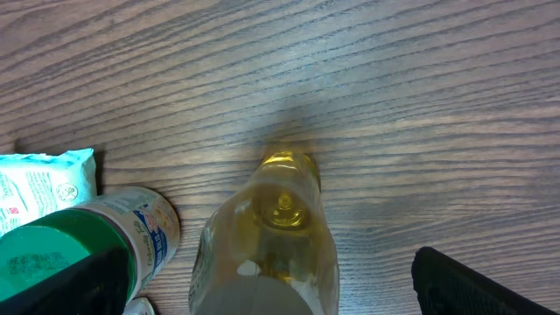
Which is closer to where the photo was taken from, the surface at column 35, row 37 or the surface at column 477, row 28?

The surface at column 477, row 28

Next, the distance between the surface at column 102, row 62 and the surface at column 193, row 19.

About 8 centimetres

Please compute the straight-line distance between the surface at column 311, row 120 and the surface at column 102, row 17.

About 17 centimetres

